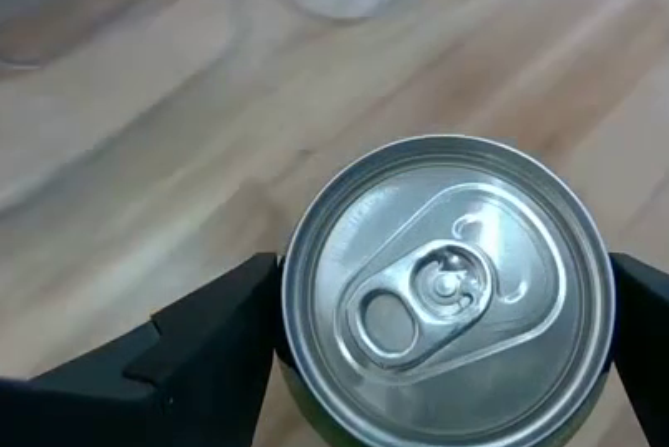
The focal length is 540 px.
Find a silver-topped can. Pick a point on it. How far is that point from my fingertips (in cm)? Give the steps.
Where the fingertips would meet: pixel (440, 282), depth ≈ 11.0 cm
Silver-topped can: pixel (449, 279), depth ≈ 8.9 cm
Forward = object depth − fingertip depth = 8.9 − 11.0 = -2.1 cm
Right of the fingertips ≈ 0.0 cm
Down from the fingertips ≈ -0.4 cm
Straight-line distance = √(forward² + right² + down²) = √((-2.1)² + 0.0² + (-0.4)²) = 2.1 cm
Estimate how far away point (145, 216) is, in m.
0.201
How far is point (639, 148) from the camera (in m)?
0.276
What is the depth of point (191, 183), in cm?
21.0
